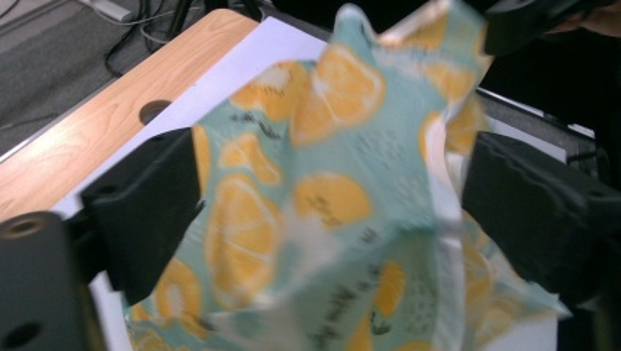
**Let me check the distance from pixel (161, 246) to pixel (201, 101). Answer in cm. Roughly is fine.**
36 cm

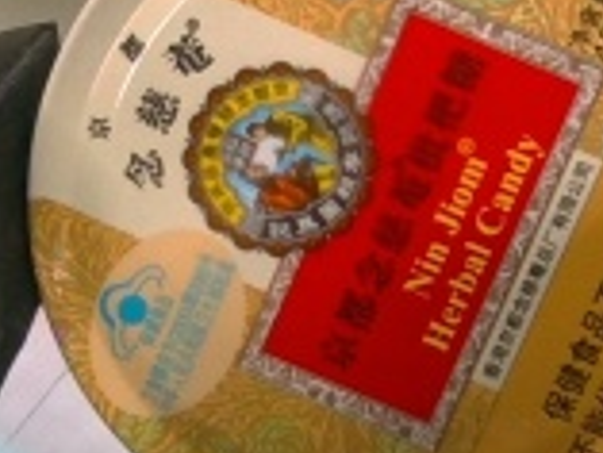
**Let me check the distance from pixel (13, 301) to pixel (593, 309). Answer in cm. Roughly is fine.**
5 cm

